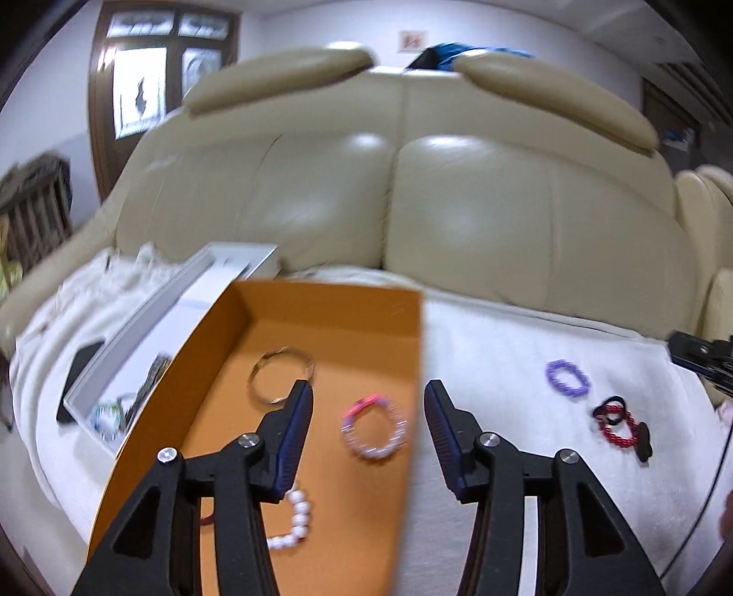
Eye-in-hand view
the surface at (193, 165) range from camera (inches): 18
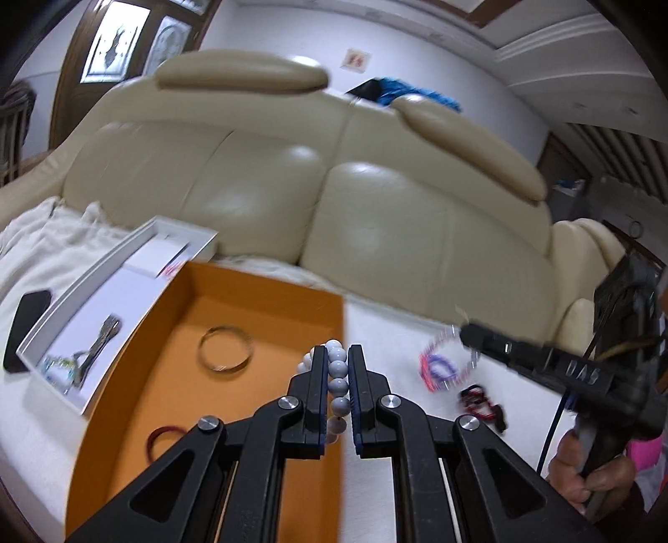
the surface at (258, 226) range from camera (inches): 17
